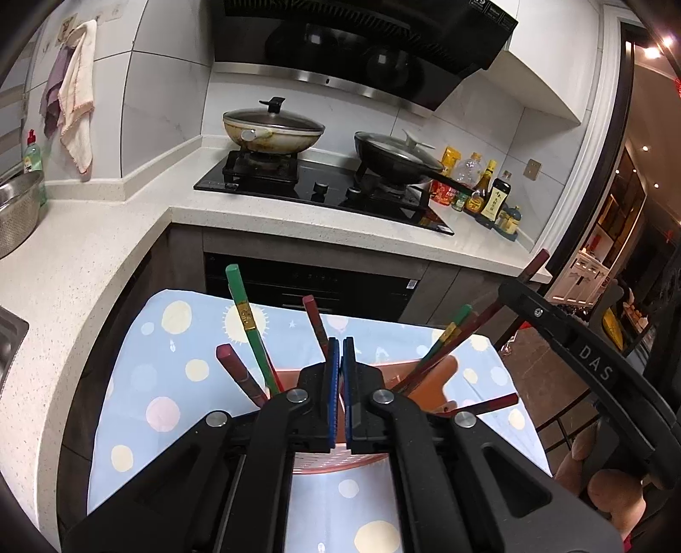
Operator: How far does the camera sit from the point at 201,395? No need to be exact.
Robot: 262 mm
Operator: Next, the distance between the point at 165,233 and the point at 521,172. No need to be exact.
Robot: 1428 mm
Operator: What is the distance between the point at 247,155 and the point at 365,499, measured point to point? No need to be exact.
Robot: 879 mm
Operator: How much farther from the viewer is the point at 247,155 than the point at 281,373? No need to be exact.
Robot: 551 mm
Operator: Say the depth of the point at 521,172. No need to be exact.
Robot: 983 mm
